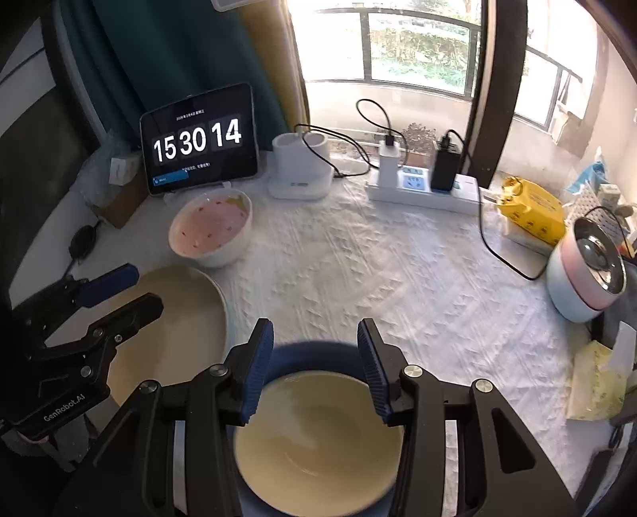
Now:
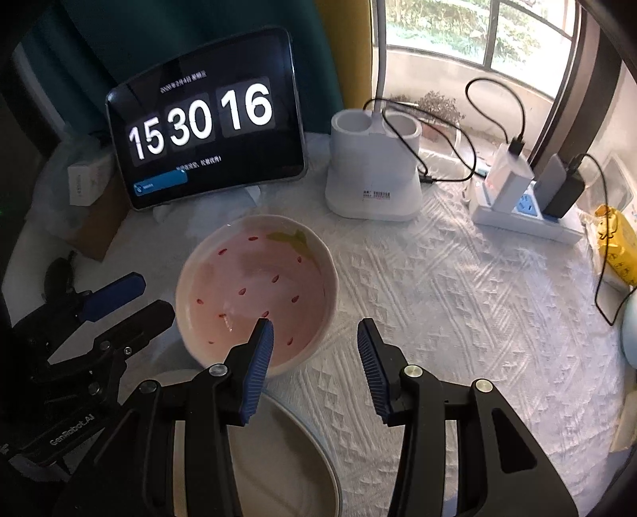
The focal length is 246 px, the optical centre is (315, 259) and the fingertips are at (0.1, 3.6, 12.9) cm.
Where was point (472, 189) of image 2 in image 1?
[370, 177]
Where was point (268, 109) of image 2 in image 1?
[238, 134]
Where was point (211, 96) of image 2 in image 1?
[206, 125]
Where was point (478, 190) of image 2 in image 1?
[372, 177]
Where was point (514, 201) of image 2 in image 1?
[394, 178]
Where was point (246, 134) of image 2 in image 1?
[225, 150]
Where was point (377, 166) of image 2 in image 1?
[298, 166]
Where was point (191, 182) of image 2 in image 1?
[190, 179]
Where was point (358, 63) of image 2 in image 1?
[292, 100]
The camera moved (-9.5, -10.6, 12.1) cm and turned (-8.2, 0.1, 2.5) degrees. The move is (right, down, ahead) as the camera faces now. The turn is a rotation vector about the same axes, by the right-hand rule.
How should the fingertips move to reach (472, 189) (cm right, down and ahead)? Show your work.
In image 1: (370, 177)
Lens distortion: too large to triangulate
Depth ≈ 22.2 cm
Right of the camera ≈ 17.3 cm
Down from the camera ≈ -7.7 cm
Offset = (right, down, depth) − fingertips = (17.3, -7.7, 22.2) − (0.1, 3.6, 12.9) = (17.2, -11.3, 9.3) cm
Between the fingers? no
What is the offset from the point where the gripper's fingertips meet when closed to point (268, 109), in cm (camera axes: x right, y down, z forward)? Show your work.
In image 1: (238, 134)
Lens distortion: too large to triangulate
Depth ≈ 21.4 cm
Right of the camera ≈ -4.8 cm
Down from the camera ≈ -15.4 cm
Offset = (right, down, depth) − fingertips = (-4.8, -15.4, 21.4) − (0.1, 3.6, 12.9) = (-4.9, -19.0, 8.5) cm
Between the fingers? no
